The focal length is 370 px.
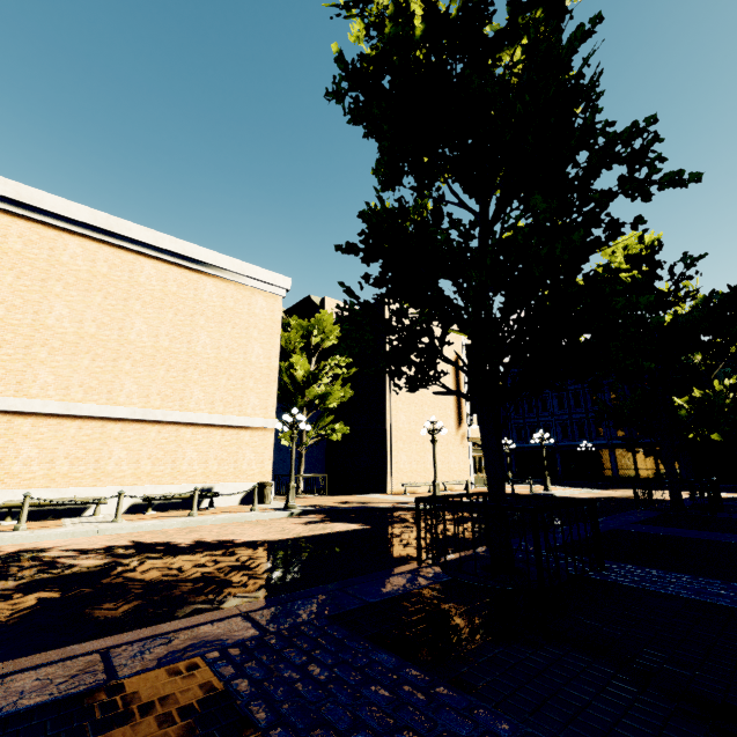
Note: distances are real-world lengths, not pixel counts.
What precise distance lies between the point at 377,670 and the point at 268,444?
14.0m

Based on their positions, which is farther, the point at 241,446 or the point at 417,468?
the point at 417,468

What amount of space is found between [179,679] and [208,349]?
543 inches

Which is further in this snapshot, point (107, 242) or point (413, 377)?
point (107, 242)

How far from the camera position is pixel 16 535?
836cm

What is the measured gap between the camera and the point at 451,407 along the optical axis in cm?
2514

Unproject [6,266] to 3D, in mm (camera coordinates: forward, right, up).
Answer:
(11657, -11427, 3202)

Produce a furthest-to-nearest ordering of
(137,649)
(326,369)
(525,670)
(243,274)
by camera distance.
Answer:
(326,369)
(243,274)
(137,649)
(525,670)

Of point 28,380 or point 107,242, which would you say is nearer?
point 28,380

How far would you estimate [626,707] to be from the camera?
99.3 inches

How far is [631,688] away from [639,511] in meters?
12.6

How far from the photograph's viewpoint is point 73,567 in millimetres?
6322

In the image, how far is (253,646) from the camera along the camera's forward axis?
3.29m

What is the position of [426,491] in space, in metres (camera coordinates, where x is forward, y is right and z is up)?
(22.01, 3.43, -7.31)

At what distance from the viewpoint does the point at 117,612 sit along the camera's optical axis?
4.41 metres

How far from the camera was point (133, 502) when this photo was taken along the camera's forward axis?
12.5 m

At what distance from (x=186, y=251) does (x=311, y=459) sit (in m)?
14.9

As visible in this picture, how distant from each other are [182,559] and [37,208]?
12.9 meters

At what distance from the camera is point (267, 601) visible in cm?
435

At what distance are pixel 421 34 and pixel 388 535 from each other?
10.2 meters

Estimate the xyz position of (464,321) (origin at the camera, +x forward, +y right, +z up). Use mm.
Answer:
(5584, 1447, 711)

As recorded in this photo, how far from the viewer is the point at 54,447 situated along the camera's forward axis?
1159 centimetres

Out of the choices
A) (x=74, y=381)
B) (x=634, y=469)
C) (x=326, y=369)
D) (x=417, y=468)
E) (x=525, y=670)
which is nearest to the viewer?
(x=525, y=670)
